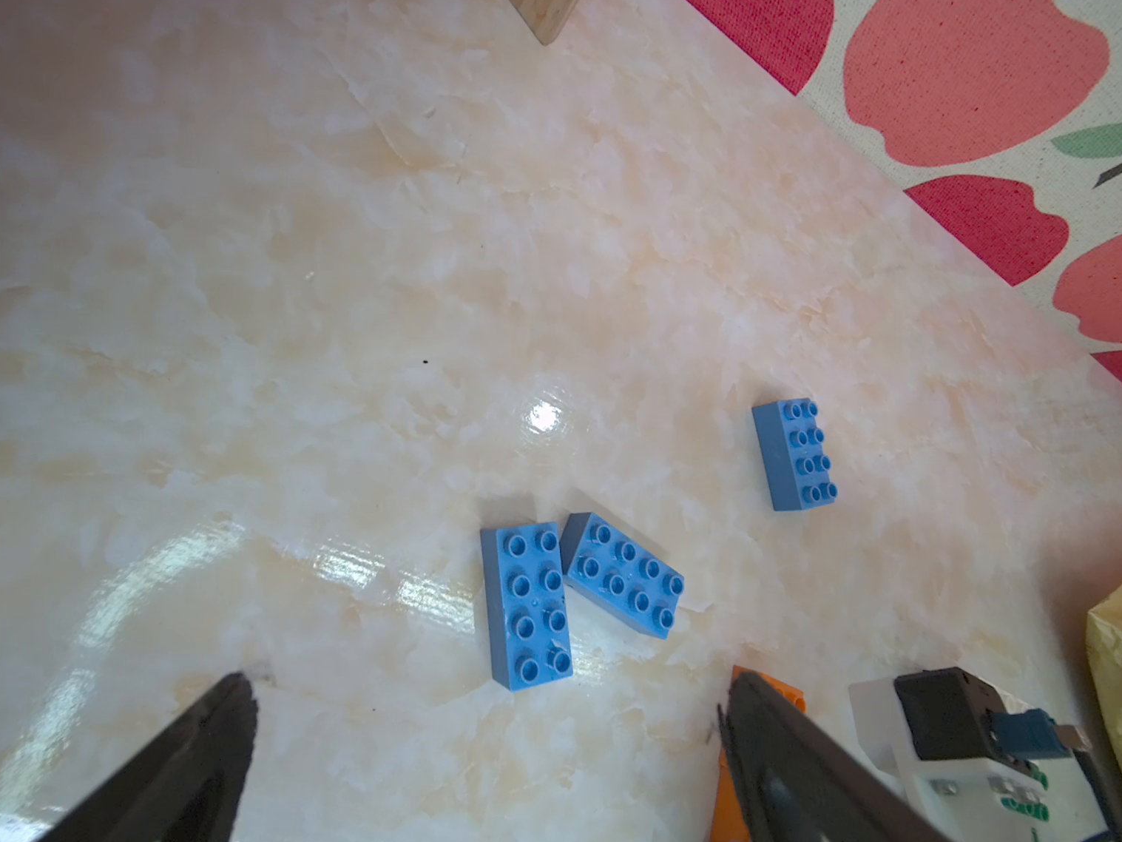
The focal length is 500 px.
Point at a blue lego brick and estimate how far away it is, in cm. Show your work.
Position in the image: (614, 573)
Edge pixels: (598, 604), (640, 546)
Size in the image = √((640 − 598)² + (604 − 546)²) = 72 px
Real size ≈ 3.3 cm
Distance = focal length × real size ÷ size in the image = 500 × 3.3 ÷ 72 = 22.9 cm
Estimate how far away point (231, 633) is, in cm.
19.1
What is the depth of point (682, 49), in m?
0.37
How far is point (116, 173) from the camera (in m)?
0.21
